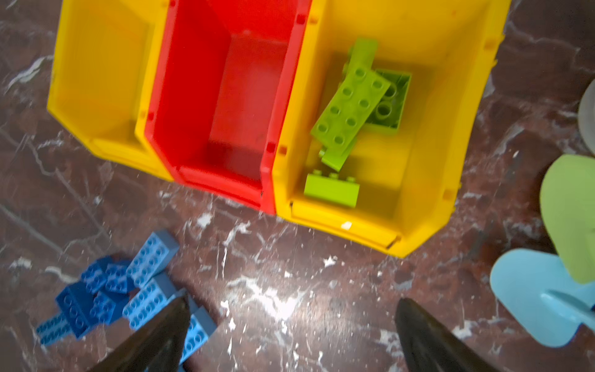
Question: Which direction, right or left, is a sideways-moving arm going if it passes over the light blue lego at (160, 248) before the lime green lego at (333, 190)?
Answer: right

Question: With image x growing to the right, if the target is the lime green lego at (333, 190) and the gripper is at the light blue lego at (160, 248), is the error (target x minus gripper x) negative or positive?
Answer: positive

